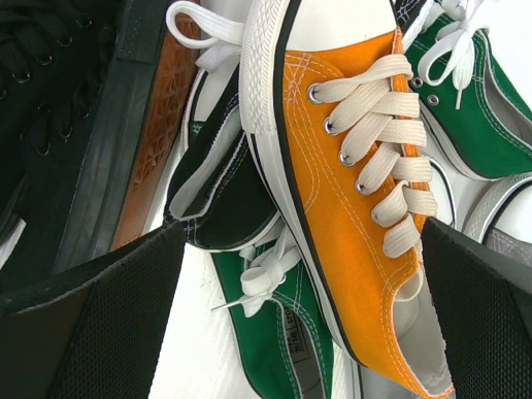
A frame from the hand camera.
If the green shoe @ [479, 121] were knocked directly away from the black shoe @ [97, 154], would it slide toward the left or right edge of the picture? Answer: right
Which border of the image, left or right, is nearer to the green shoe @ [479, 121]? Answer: right
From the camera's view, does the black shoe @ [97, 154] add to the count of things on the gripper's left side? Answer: yes
